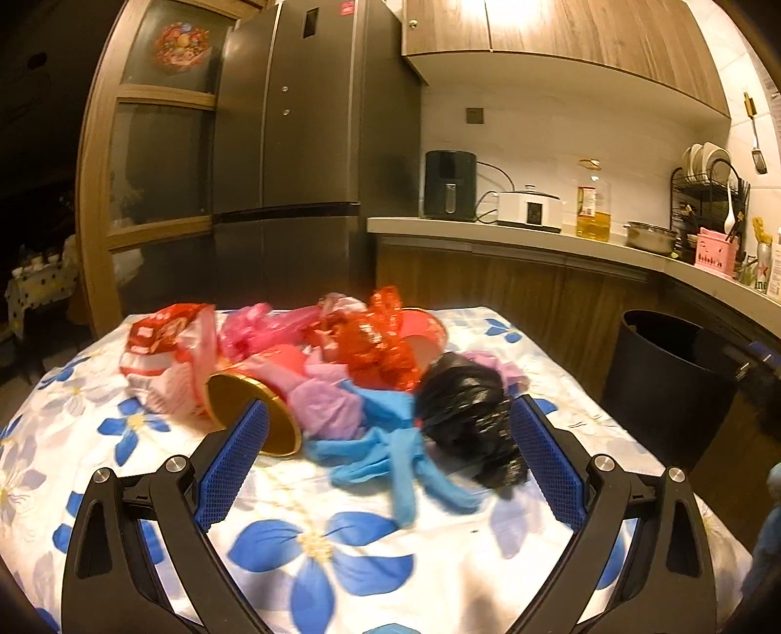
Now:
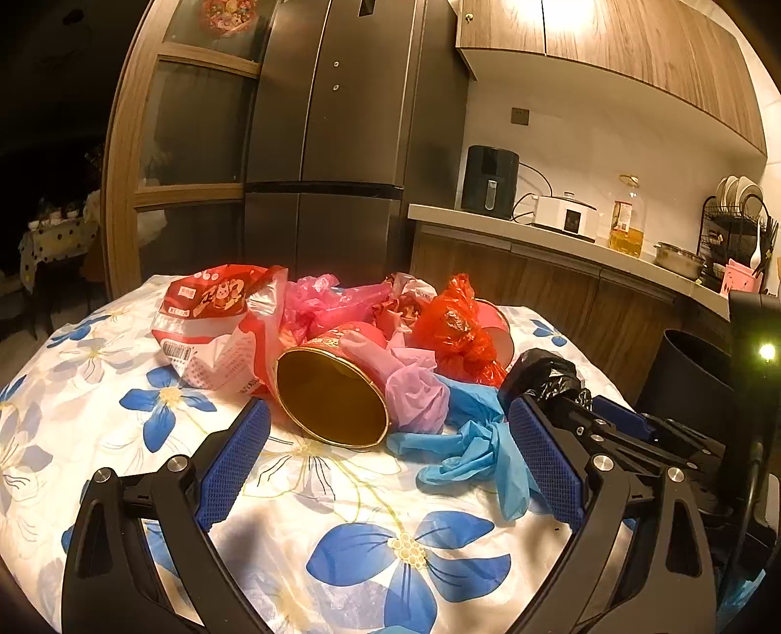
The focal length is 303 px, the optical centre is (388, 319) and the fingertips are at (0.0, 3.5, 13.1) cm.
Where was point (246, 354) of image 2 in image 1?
[189, 381]
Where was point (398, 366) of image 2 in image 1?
[299, 382]
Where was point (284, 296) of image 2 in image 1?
[215, 328]
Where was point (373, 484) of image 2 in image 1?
[291, 486]
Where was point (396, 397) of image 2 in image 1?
[301, 409]
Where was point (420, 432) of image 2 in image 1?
[331, 439]
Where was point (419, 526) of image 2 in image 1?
[326, 524]
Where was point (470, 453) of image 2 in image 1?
[369, 458]
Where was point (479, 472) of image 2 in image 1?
[378, 475]
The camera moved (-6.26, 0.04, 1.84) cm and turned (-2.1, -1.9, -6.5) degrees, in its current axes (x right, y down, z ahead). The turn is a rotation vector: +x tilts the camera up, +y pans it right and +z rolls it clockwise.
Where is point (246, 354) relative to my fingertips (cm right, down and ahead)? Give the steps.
Match in image 1: (189, 381)
Lens distortion: too large to triangulate
Depth ~ 18.2 cm
Right of the camera ~ -9.3 cm
Down from the camera ~ 2.3 cm
From the fingertips = (right, down, depth) - fingertips = (-9.3, 2.3, 18.2) - (0.0, 3.5, 13.1) = (-9.3, -1.2, 5.1) cm
Between the fingers? no
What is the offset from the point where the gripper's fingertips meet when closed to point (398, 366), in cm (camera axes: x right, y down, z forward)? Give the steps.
Match in image 1: (299, 382)
Lens distortion: small
Without the rotation = (299, 382) rotated by (2.1, 1.9, 6.5) degrees = (305, 360)
Disparity in x = 305 - 398 = -93 px
Pixels from centre = 305 - 388 = -83 px
Depth = (focal length * move right - pixels from centre * move ahead) / disparity = (303 * (-6.26) - (-83) * 1.84) / (-93) = (-1896.78 - (-152.72)) / (-93) = -1744.06 / (-93) = 18.8 cm
Right of the camera = (x - centre x) * depth / focal length = (398 - 388) * 18.8 / 303 = 0.6 cm
Down from the camera = (y - centre y) * depth / focal length = (366 - 319) * 18.8 / 303 = 2.9 cm
From the fingertips = (right, down, depth) - fingertips = (0.6, 2.9, 18.8) - (0.0, 3.5, 13.1) = (0.6, -0.6, 5.7) cm
Between the fingers? no
